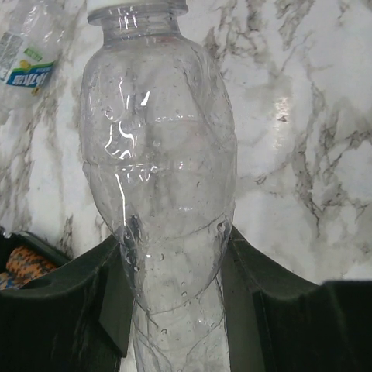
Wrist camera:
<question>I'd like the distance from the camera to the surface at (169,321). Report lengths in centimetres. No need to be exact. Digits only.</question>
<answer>10</answer>
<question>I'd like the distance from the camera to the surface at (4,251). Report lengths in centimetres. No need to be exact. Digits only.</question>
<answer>41</answer>
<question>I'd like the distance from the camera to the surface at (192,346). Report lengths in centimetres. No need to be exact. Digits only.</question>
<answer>11</answer>
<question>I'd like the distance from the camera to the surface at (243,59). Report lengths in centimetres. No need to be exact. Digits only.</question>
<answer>35</answer>
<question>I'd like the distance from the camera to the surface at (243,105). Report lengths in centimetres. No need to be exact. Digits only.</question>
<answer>34</answer>
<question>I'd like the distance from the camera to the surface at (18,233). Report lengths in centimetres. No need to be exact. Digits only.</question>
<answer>41</answer>
